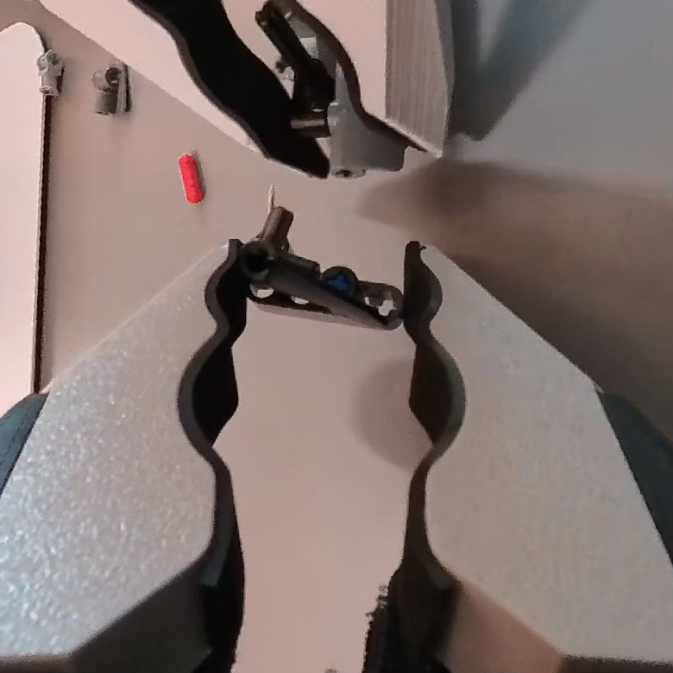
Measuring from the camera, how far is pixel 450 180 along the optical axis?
0.154 metres

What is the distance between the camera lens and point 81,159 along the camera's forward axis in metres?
0.257

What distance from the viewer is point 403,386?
0.532ft

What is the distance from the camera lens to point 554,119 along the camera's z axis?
0.139m

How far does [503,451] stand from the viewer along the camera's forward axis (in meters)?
0.085

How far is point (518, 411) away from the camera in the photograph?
0.299 feet

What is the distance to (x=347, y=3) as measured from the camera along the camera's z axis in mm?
105

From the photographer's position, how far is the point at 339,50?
0.113 meters

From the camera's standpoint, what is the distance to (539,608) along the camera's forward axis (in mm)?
67
